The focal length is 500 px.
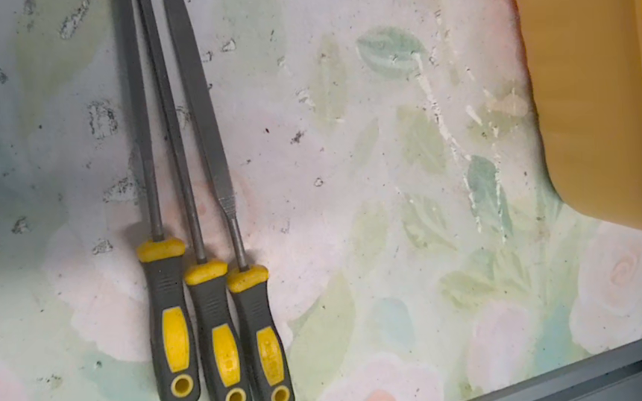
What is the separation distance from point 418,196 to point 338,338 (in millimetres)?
70

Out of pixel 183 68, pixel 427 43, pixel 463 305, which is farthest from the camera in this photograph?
pixel 463 305

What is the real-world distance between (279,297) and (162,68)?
98 mm

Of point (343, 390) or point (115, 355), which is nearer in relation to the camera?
point (115, 355)

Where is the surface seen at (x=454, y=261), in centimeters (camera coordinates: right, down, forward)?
(6.3, 2.8, 25.3)

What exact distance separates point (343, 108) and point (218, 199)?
6.4cm

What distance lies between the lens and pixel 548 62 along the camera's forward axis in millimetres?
238

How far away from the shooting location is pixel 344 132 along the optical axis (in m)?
0.211

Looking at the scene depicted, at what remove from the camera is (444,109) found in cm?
23.5

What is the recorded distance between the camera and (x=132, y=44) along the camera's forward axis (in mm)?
160

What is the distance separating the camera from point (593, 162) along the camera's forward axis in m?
0.237

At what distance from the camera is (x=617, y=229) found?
314 mm

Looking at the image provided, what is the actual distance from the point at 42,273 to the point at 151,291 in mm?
36

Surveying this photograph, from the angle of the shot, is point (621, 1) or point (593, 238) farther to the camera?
point (593, 238)

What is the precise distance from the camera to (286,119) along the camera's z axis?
19.7cm

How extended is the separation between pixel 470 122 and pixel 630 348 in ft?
0.657

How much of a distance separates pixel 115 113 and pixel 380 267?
5.12 inches

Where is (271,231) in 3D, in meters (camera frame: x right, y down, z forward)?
(-0.021, 0.012, 0.201)

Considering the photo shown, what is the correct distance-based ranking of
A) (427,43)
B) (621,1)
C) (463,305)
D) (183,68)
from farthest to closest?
(463,305), (427,43), (621,1), (183,68)

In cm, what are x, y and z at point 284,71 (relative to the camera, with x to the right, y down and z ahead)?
(-1.5, -4.7, 19.3)

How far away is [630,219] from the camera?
0.239 m

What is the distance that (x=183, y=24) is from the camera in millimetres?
169

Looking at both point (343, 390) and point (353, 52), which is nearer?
point (353, 52)
